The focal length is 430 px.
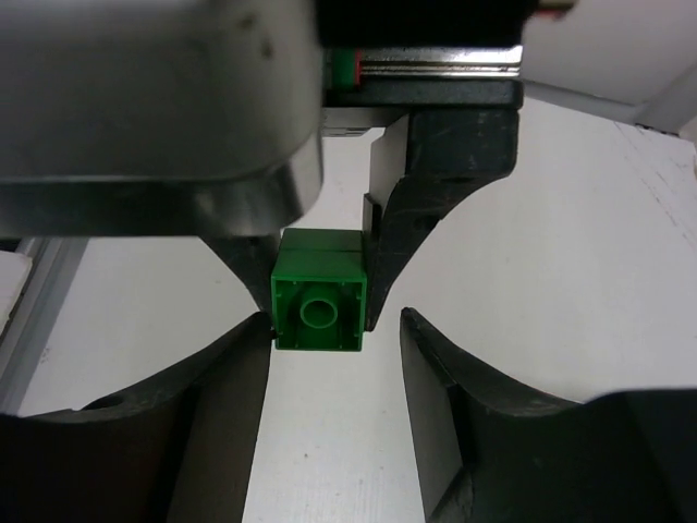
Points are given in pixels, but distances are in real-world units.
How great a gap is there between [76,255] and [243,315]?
15.2 centimetres

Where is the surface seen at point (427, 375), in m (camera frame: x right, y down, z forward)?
(0.016, 0.023, 0.089)

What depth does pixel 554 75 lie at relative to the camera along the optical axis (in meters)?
0.634

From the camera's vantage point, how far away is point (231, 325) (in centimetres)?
37.0

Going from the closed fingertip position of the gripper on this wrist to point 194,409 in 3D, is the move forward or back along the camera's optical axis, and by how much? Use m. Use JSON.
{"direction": "back", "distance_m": 0.078}

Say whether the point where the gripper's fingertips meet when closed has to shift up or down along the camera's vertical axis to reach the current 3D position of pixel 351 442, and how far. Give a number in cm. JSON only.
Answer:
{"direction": "down", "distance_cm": 12.7}

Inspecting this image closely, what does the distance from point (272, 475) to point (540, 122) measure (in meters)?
0.510

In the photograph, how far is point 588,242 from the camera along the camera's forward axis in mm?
486

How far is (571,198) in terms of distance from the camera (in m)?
0.507

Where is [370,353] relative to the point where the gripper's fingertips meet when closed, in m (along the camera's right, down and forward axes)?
(0.023, 0.060, 0.235)

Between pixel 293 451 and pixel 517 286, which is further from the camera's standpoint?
pixel 517 286

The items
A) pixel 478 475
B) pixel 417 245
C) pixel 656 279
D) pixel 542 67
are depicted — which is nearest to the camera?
pixel 478 475

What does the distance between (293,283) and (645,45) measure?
2.168 ft

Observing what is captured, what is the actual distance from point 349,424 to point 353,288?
9.11 inches

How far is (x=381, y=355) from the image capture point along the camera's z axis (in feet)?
1.266

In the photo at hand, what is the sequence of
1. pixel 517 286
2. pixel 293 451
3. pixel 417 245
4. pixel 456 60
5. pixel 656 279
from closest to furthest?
pixel 456 60 < pixel 417 245 < pixel 293 451 < pixel 517 286 < pixel 656 279

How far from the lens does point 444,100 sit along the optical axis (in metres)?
0.083

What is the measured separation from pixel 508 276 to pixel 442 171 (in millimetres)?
384

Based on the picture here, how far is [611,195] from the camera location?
523mm

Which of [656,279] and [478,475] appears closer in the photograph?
[478,475]

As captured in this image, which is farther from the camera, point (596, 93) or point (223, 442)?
point (596, 93)

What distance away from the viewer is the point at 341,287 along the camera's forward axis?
0.533 feet

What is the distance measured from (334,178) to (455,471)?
16.03 inches

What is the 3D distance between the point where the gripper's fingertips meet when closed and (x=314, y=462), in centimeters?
23.7

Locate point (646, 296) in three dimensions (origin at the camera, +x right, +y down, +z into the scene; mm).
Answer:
(328, 36, 472)

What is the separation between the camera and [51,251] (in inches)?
14.36

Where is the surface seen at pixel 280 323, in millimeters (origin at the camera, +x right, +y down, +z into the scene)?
(-26, 22, 161)
